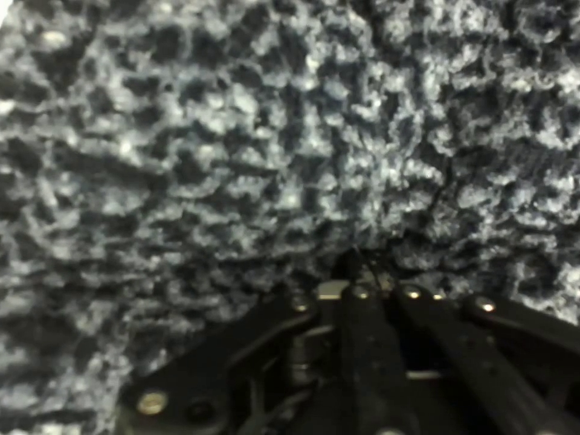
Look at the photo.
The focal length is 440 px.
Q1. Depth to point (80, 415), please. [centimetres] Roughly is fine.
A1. Approximately 13cm.

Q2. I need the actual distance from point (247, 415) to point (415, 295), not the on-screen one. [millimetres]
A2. Around 57mm.

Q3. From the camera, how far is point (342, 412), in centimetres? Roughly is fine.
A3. Around 8cm.

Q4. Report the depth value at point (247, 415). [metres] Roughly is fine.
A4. Looks like 0.10m.

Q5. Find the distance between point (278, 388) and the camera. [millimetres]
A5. Roughly 121mm from the viewpoint.

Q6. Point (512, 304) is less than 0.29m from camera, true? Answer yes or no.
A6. yes

